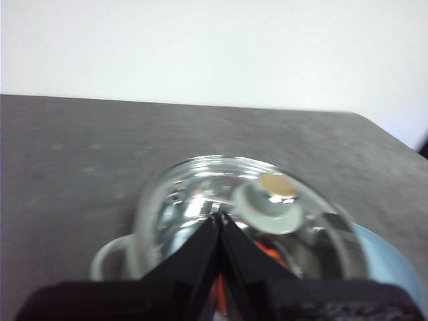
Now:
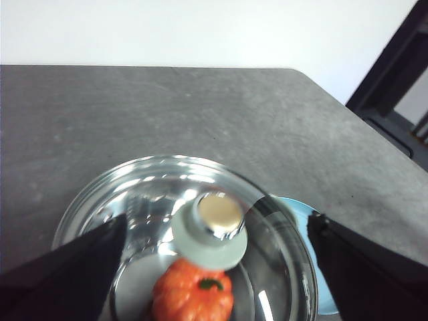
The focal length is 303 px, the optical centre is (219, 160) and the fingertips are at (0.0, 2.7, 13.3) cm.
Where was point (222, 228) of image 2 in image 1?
[278, 196]
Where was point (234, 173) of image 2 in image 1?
[290, 176]
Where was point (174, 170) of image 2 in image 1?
[236, 169]
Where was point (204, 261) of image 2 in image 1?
[261, 224]
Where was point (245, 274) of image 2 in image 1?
[290, 261]
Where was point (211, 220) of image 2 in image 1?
[269, 190]
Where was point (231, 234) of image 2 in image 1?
[286, 200]
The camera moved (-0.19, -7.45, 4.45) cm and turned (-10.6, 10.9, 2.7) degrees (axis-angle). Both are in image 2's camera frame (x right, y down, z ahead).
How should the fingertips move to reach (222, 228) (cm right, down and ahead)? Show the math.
Same point in image 1: (278, 196)
Lens distortion: small
Without the rotation = (278, 196) rotated by (10.6, -10.9, -2.7) degrees = (220, 138)
Disparity in y = 138 - 228 = -90 px
Pixels from centre = 138 - 160 = -22 px
Depth = (focal length · move down - pixels from centre · move ahead) / disparity = (303 · (-7.45) - (-22) · 4.45) / (-90) = (-2257.35 - (-97.9)) / (-90) = -2159.45 / (-90) = 24.0 cm
Right of the camera = (x - centre x) · depth / focal length = (222 - 219) · 24.0 / 303 = 0.2 cm
Down from the camera = (y - centre y) · depth / focal length = (228 - 160) · 24.0 / 303 = 5.4 cm
From the fingertips = (right, down, depth) - fingertips = (0.2, 5.4, 24.0) - (0.0, 2.7, 13.3) = (0.2, 2.7, 10.7) cm
If I closed now, would that point be between the fingertips? no
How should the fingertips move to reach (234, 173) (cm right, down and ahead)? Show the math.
Same point in image 1: (290, 176)
Lens distortion: small
Without the rotation = (290, 176) rotated by (10.6, -10.9, -2.7) degrees = (231, 118)
Disparity in y = 118 - 173 = -55 px
Pixels from centre = 118 - 160 = -42 px
Depth = (focal length · move down - pixels from centre · move ahead) / disparity = (303 · (-7.45) - (-42) · 4.45) / (-55) = (-2257.35 - (-186.9)) / (-55) = -2070.45 / (-55) = 37.6 cm
Right of the camera = (x - centre x) · depth / focal length = (234 - 219) · 37.6 / 303 = 1.9 cm
Down from the camera = (y - centre y) · depth / focal length = (173 - 160) · 37.6 / 303 = 1.6 cm
From the fingertips = (right, down, depth) - fingertips = (1.9, 1.6, 37.6) - (0.0, 2.7, 13.3) = (1.9, -1.1, 24.3) cm
If I closed now, would that point be between the fingertips? no
